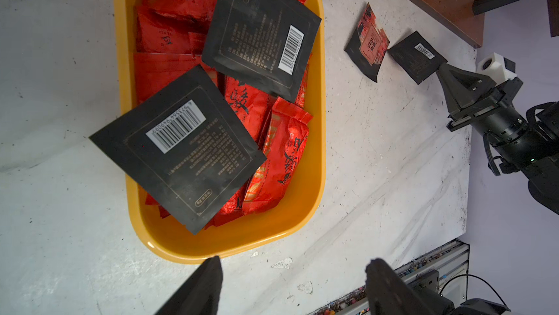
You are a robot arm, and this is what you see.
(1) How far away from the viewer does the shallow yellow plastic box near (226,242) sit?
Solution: ~184 mm
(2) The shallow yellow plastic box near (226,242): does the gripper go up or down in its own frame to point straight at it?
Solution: down
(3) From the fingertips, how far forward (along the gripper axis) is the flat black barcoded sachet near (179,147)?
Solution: ~71 mm
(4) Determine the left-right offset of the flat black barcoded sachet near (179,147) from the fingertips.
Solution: left: 80 mm
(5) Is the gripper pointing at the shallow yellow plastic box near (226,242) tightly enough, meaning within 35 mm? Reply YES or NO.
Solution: NO
